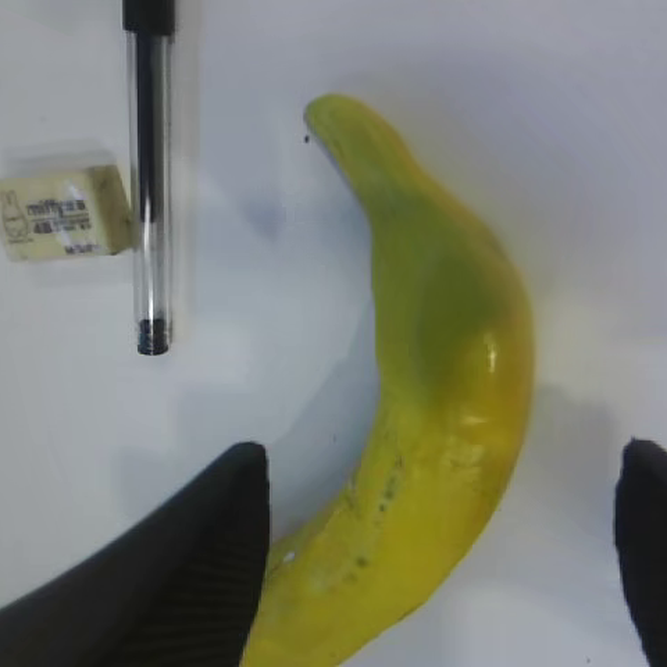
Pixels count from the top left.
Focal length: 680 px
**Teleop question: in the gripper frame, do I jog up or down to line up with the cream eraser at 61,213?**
up

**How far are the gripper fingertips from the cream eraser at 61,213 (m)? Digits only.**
0.123

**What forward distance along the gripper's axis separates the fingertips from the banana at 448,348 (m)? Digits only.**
0.024

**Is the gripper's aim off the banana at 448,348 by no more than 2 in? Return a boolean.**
True

